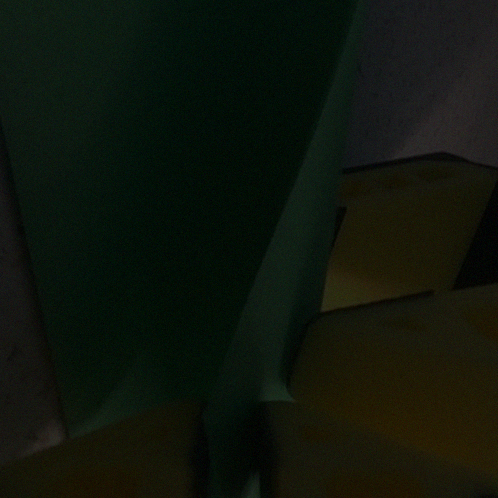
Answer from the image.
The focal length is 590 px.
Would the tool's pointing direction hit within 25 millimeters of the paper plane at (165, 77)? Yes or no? no
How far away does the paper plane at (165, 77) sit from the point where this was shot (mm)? 87 millimeters
